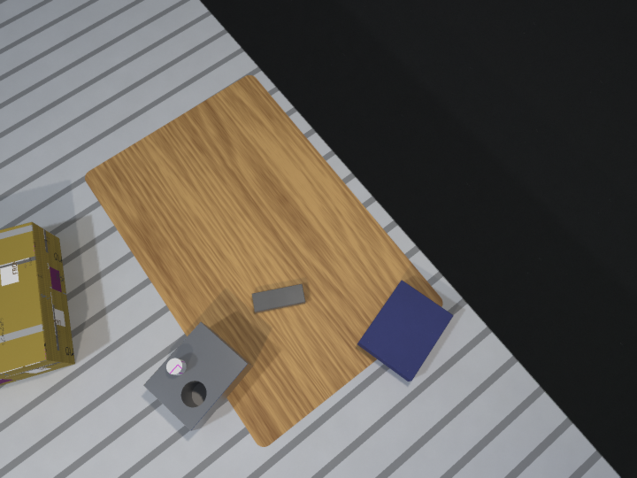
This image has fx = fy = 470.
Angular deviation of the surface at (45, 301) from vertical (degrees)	0 degrees
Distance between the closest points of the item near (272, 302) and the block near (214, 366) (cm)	6.0 centimeters
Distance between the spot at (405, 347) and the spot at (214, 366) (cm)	26.7 centimeters
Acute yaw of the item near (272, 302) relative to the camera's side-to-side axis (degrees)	11 degrees
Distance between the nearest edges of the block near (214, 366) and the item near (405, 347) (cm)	15.6 centimeters
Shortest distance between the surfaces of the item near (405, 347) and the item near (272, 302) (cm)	9.8 centimeters
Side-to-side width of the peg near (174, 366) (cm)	2.1 centimeters
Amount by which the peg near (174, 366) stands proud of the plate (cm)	2.0 centimeters
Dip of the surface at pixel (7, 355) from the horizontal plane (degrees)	0 degrees
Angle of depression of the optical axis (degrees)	72 degrees
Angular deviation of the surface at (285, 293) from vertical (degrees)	90 degrees
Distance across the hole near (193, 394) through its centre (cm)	3.4 centimeters
